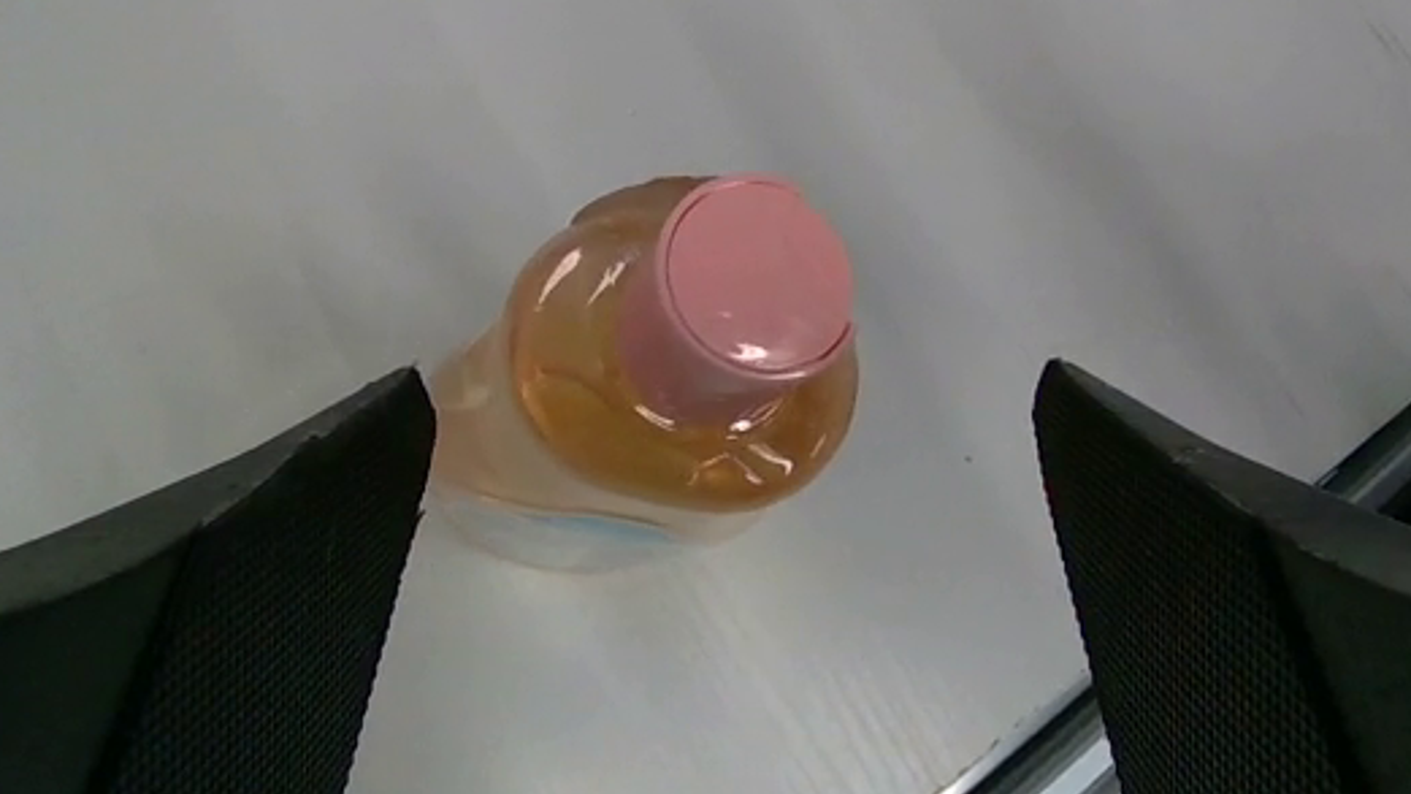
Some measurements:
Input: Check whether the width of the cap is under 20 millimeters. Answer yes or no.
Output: No
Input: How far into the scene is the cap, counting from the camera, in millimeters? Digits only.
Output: 145
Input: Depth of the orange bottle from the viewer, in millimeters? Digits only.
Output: 156
